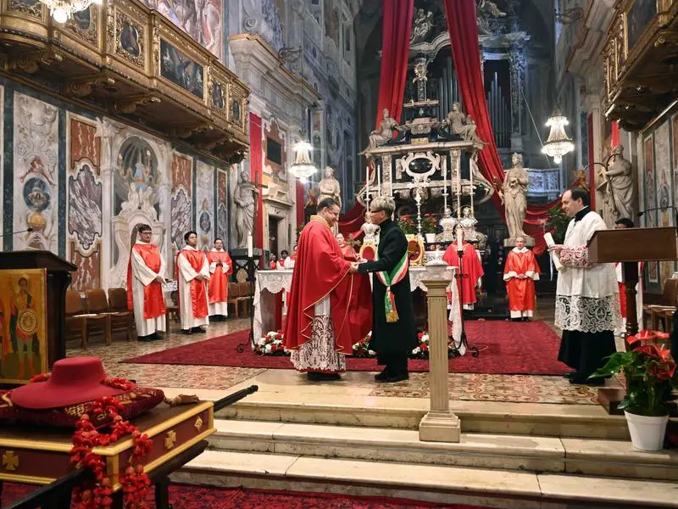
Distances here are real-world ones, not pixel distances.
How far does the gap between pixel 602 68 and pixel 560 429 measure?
1233 cm

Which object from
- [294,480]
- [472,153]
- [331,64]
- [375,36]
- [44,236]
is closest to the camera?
[294,480]

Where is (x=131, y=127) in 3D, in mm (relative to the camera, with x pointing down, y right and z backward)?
(-2334, -3817, -10035)

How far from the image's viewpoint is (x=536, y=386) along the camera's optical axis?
468cm

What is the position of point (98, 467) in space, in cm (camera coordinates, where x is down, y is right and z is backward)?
(68, -76, -173)

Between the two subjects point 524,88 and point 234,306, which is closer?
point 234,306

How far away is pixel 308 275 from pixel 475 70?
13.9 m

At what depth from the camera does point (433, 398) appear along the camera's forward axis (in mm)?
3691

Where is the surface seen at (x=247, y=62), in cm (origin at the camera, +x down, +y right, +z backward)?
(-507, -240, -1437)

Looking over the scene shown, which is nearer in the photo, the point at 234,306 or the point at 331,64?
the point at 234,306

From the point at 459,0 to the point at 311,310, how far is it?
1497cm

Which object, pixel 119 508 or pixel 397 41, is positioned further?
pixel 397 41

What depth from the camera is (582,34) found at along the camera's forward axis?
44.0 ft

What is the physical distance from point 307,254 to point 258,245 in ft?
32.7

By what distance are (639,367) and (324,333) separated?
2529 mm

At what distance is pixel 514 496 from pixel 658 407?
107 centimetres

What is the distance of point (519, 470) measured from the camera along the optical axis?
342cm

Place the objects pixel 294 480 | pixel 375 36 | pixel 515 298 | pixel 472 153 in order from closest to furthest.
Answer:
1. pixel 294 480
2. pixel 515 298
3. pixel 472 153
4. pixel 375 36

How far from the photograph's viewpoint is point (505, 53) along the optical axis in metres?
21.9

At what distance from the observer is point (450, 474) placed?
11.0 ft

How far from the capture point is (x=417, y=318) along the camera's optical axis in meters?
8.00

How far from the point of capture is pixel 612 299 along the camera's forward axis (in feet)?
14.5

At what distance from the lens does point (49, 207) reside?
7.99 m
